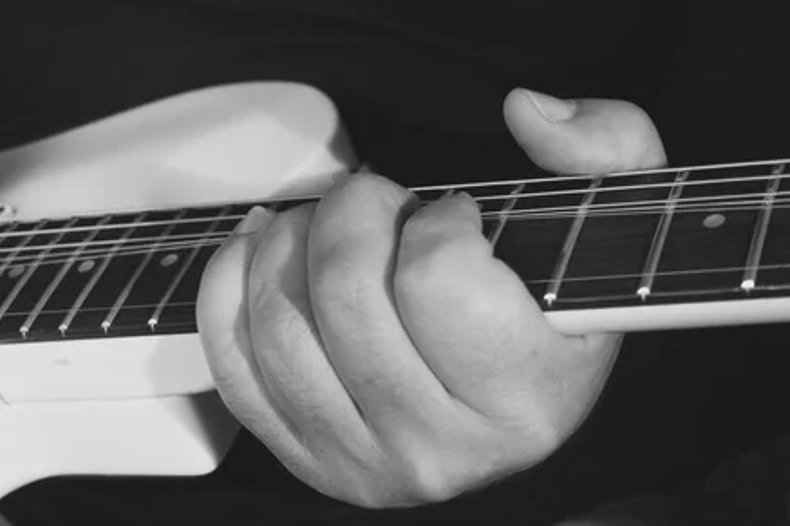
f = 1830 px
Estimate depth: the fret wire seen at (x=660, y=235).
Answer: 67.8 cm
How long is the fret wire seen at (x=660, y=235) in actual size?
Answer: 4.7 cm
